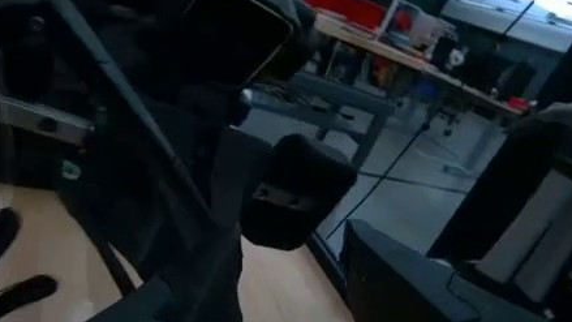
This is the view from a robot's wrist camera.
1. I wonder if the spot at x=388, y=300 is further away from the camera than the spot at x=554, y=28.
No.
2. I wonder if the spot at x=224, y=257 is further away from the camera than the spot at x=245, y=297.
No.
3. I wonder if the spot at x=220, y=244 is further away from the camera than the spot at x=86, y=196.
No.
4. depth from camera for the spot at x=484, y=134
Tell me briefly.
It's about 408.3 cm away.
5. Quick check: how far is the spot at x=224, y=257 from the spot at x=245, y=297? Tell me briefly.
I'd say 40.0 cm.
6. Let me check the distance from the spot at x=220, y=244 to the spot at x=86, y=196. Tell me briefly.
That's roughly 9.1 cm.
